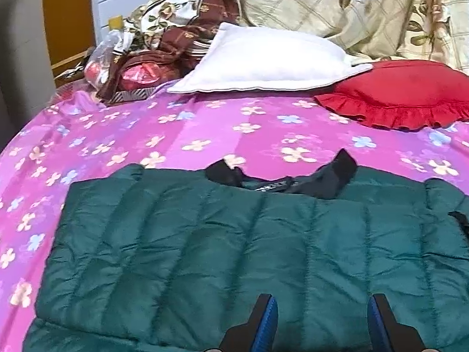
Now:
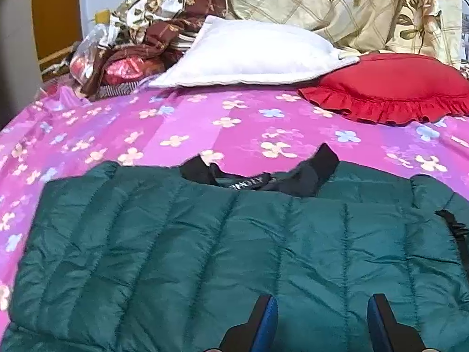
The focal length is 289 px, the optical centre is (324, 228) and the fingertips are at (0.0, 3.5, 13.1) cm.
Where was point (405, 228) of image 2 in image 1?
[421, 228]
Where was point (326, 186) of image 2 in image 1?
[346, 189]
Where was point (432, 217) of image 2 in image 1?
[446, 218]
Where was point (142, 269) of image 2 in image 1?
[177, 265]
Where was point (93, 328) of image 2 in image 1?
[128, 321]
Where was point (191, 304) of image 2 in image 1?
[228, 297]
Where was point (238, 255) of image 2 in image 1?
[270, 252]
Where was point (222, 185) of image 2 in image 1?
[248, 188]
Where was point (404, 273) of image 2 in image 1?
[420, 269]
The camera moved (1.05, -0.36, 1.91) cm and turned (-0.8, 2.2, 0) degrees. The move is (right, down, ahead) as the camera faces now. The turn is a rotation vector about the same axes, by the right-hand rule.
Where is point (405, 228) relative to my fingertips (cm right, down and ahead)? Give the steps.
Match in image 1: (421, 228)
Lens distortion: small
Without the rotation = (421, 228) rotated by (0.8, -2.2, 0) degrees = (409, 224)
Disparity in x = 409 - 405 = 4 px, too small to triangulate
Depth by eye: about 23.0 cm
Right of the camera: about 6.7 cm
Down from the camera: about 0.0 cm
Offset = (right, down, depth) - fingertips = (6.7, 0.0, 23.0) - (0.0, 3.5, 13.1) = (6.7, -3.5, 9.9) cm
Between the fingers? no
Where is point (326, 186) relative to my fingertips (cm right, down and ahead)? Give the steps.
Match in image 1: (346, 189)
Lens distortion: small
Without the rotation = (346, 189) rotated by (0.8, -2.2, 0) degrees = (335, 185)
Disparity in x = 335 - 326 = 9 px, too small to triangulate
Depth by eye: about 28.5 cm
Right of the camera = (x - centre x) * depth / focal length = (326 - 324) * 28.5 / 289 = 0.2 cm
Down from the camera = (y - centre y) * depth / focal length = (186 - 228) * 28.5 / 289 = -4.1 cm
Offset = (right, down, depth) - fingertips = (0.2, -4.1, 28.5) - (0.0, 3.5, 13.1) = (0.2, -7.6, 15.4) cm
Between the fingers? no
